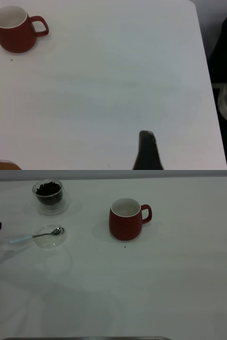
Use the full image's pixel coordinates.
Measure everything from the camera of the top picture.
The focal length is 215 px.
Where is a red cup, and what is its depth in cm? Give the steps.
Position in the image: (18, 31)
Edges: (24, 9), (24, 51)
Size in the image = 51 - 9 = 42 px
Real size ≈ 10.1 cm
Distance from the camera = focal length * real size / size in the image = 215 * 10.1 / 42 = 51.7 cm
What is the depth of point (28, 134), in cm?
45.8
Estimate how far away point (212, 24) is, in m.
0.88
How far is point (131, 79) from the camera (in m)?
0.54
